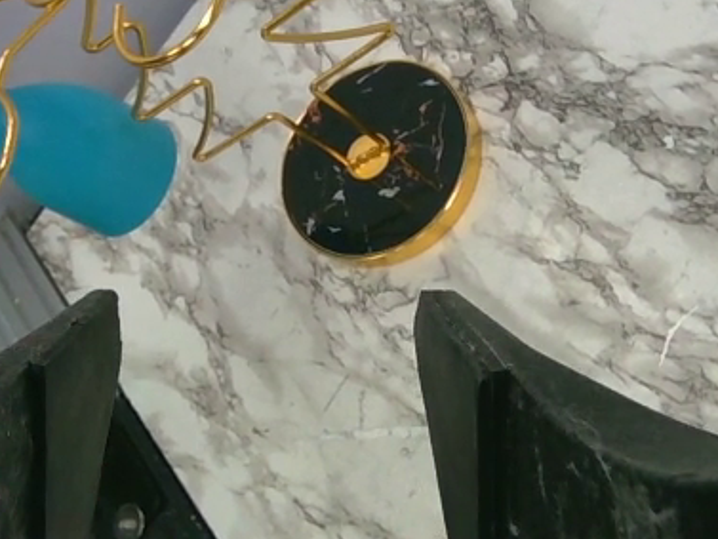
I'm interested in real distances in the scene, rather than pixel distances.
Operator: distance from the spot at (349, 419) to the spot at (465, 482)? Answer in a sentence.
Robot: The distance of the spot at (349, 419) from the spot at (465, 482) is about 0.403 meters.
Operator: I need to know: is the spot at (75, 359) nearer the camera than the spot at (349, 419) is? (Y/N)
Robot: Y
Operator: Please determine how far apart the spot at (157, 328) and the spot at (254, 486) are. Answer in a sentence.
Robot: The distance separating the spot at (157, 328) and the spot at (254, 486) is roughly 0.164 meters.
Operator: how far between the spot at (418, 235) and the spot at (75, 359)
Answer in a sentence.
Robot: The distance from the spot at (418, 235) to the spot at (75, 359) is 0.396 meters.
Operator: Who's closer to the camera, the spot at (157, 328) or the spot at (2, 244)? Answer in a sentence.
Robot: Comparing the spot at (157, 328) with the spot at (2, 244), the nearer to the camera is the spot at (157, 328).
